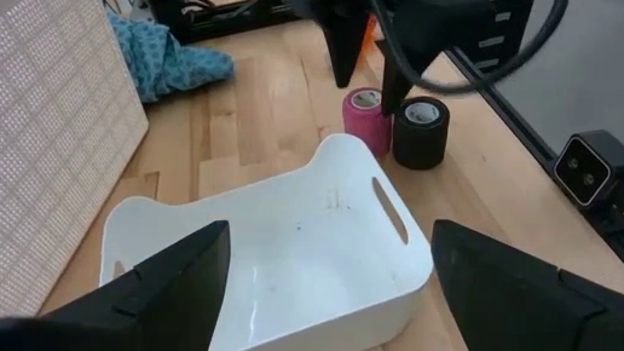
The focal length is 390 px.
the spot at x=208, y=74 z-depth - 0.499 metres.
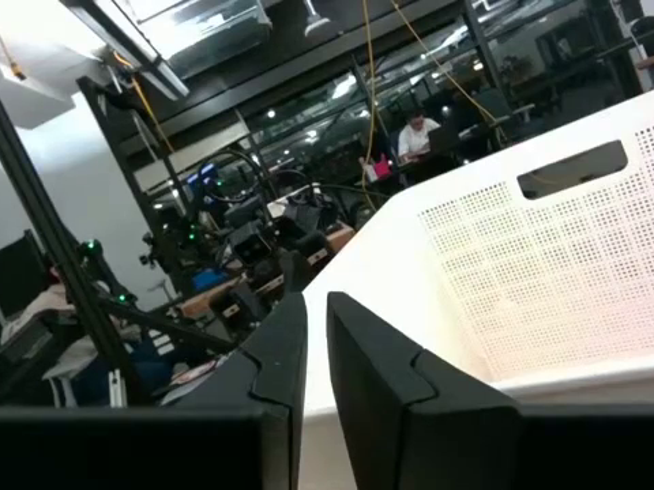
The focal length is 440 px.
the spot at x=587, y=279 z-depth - 0.394 metres.
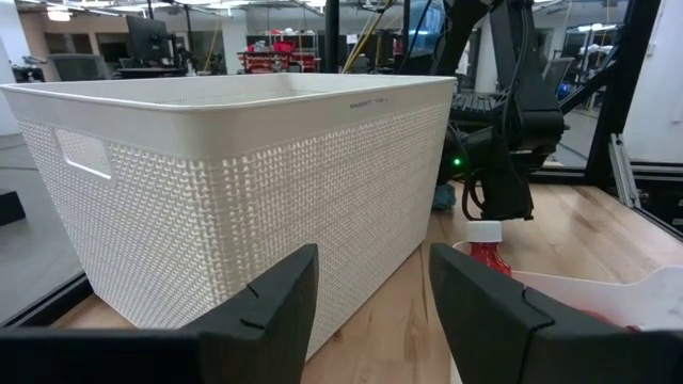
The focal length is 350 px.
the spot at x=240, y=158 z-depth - 0.171 metres.
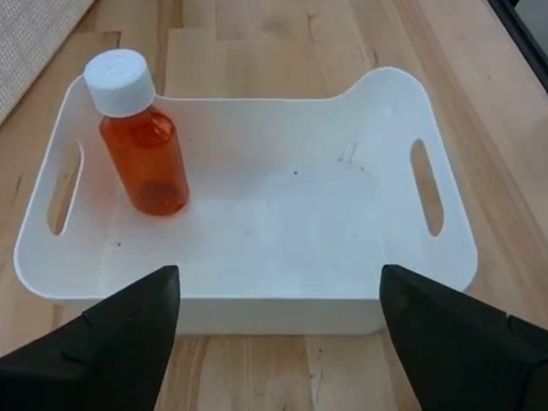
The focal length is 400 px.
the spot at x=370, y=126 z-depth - 0.276 metres.
